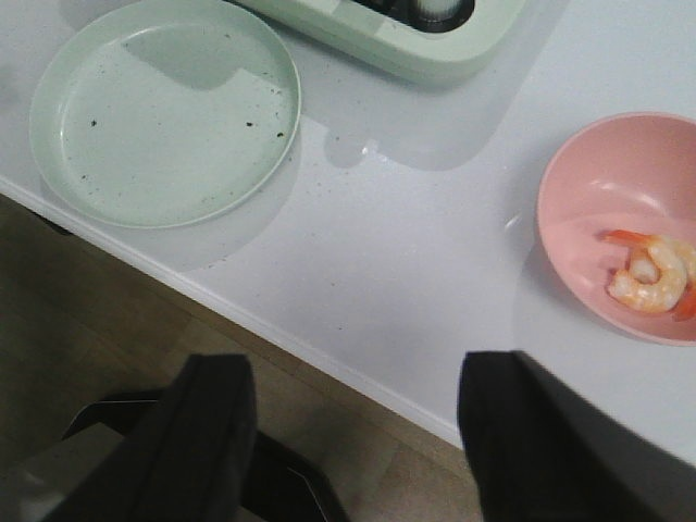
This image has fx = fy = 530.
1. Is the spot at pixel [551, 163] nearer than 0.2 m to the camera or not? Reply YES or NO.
NO
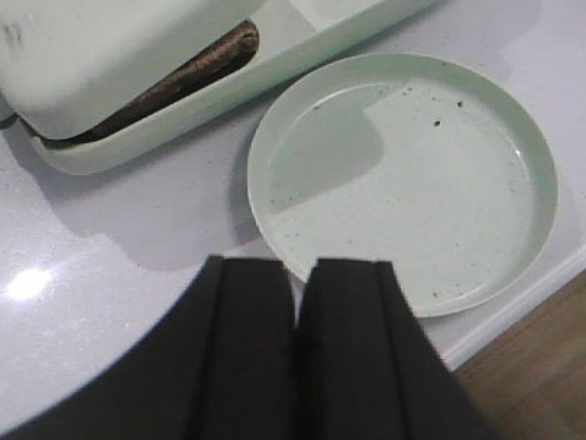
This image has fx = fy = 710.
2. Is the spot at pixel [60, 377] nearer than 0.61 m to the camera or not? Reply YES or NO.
YES
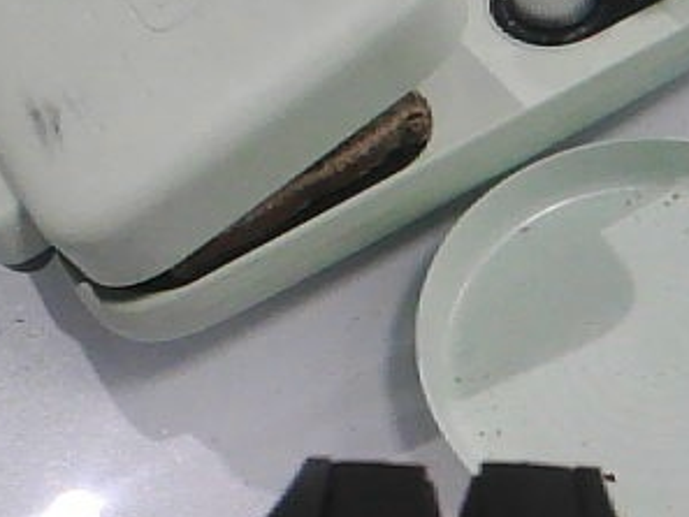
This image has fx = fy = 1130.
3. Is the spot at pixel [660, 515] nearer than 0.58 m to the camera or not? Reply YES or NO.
YES
